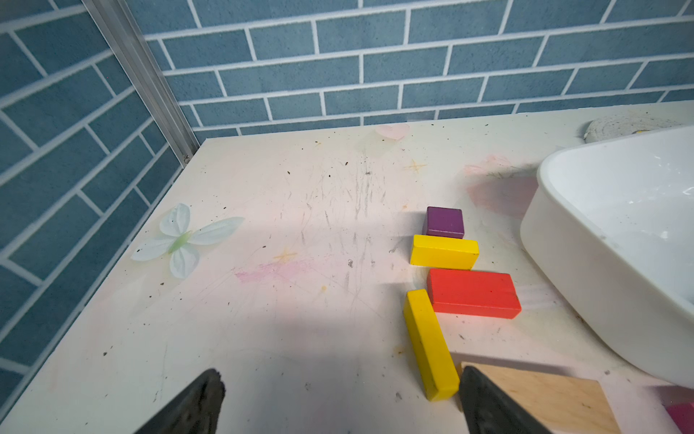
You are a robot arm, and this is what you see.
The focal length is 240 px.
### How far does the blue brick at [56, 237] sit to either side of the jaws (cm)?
It's 30.6 centimeters left.

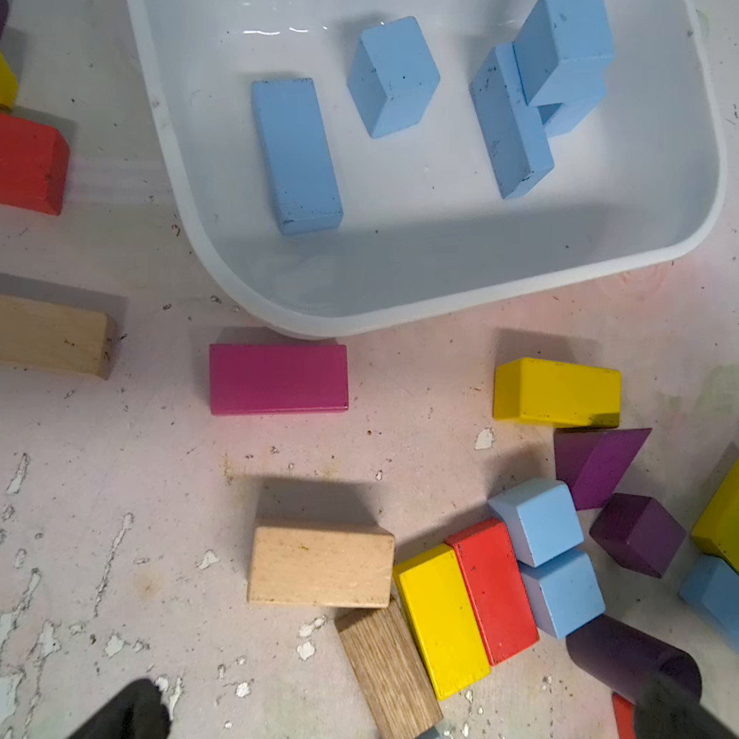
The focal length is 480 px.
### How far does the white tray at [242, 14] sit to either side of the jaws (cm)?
It's 6.8 centimeters left.

